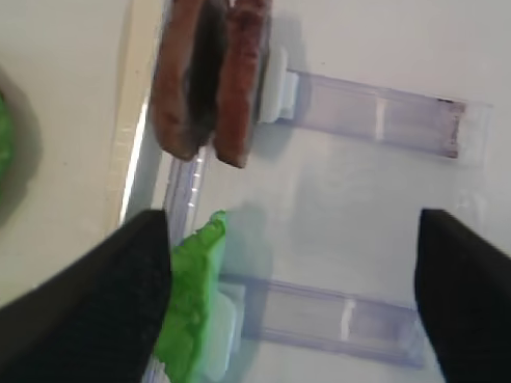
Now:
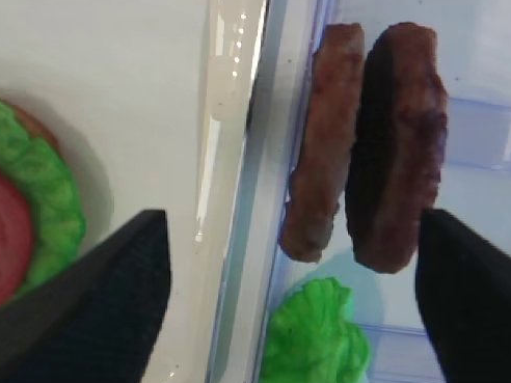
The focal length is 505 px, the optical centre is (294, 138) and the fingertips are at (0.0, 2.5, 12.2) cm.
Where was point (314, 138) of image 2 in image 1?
[169, 28]
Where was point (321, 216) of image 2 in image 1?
[173, 84]
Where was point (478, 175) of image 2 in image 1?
[332, 138]
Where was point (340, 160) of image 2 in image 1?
[186, 40]
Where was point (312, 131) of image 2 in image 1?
[169, 24]
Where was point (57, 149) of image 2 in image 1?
[2, 98]
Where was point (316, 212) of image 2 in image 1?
[169, 82]
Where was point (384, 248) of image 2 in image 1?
[224, 122]
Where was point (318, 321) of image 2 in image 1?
[204, 263]
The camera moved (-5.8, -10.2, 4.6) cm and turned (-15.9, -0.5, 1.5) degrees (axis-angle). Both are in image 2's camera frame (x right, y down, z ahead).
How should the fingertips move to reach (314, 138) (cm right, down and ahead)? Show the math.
Same point in image 1: (169, 28)
Lens distortion: small
With the camera's turn undone = (169, 28) rotated by (15.9, 0.5, -1.5) degrees = (155, -128)
Disparity in y = -128 - 138 = -266 px
Pixels from centre = -128 - 138 = -266 px
Depth = (focal length × move down - pixels from centre × move ahead) / disparity = (505 × (-10.2) - (-266) × 4.6) / (-266) = (-5151 - (-1223.6)) / (-266) = -3927.4 / (-266) = 14.8 cm
Right of the camera = (x - centre x) × depth / focal length = (314 - 294) × 14.8 / 505 = 0.6 cm
Down from the camera = (y - centre y) × depth / focal length = (138 - 138) × 14.8 / 505 = 0.0 cm
From the fingertips = (right, down, depth) - fingertips = (0.6, 0.0, 14.8) - (0.0, 2.5, 12.2) = (0.6, -2.5, 2.6) cm
Would the fingertips close on that exact spot? no
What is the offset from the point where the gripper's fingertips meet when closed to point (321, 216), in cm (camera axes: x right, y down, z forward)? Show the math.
Same point in image 1: (173, 84)
Lens distortion: small
With the camera's turn undone = (173, 84) rotated by (15.9, 0.5, -1.5) degrees = (166, -62)
Disparity in y = -62 - 216 = -278 px
Pixels from centre = -62 - 138 = -200 px
Depth = (focal length × move down - pixels from centre × move ahead) / disparity = (505 × (-10.2) - (-200) × 4.6) / (-278) = (-5151 - (-920)) / (-278) = -4231 / (-278) = 15.2 cm
Right of the camera = (x - centre x) × depth / focal length = (321 - 294) × 15.2 / 505 = 0.8 cm
Down from the camera = (y - centre y) × depth / focal length = (216 - 138) × 15.2 / 505 = 2.3 cm
From the fingertips = (right, down, depth) - fingertips = (0.8, 2.3, 15.2) - (0.0, 2.5, 12.2) = (0.8, -0.2, 3.0) cm
Would the fingertips close on that exact spot? no
